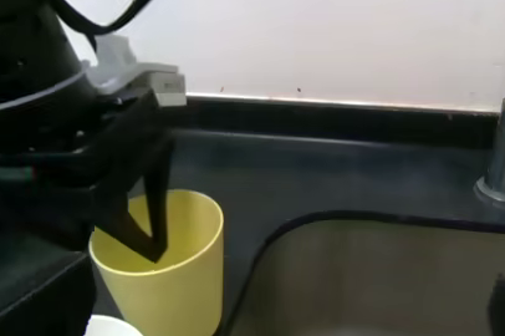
**Forward gap along the gripper's pointing direction between gripper tips and the faucet? A rough figure will do. Spell it out.**
two hundred thirty-nine millimetres

**Looking at the image, is the yellow cup situated on the gripper's left or right?**
left

**What lateral offset separates the faucet from the gripper's fingertips? A rough figure will do. Spell it out.**
one hundred eighty-nine millimetres to the right

**In the tool frame, what's the up-or-down component of the offset to the yellow cup from the tool axis? A rough figure will do. Spell it out.**
one hundred millimetres down

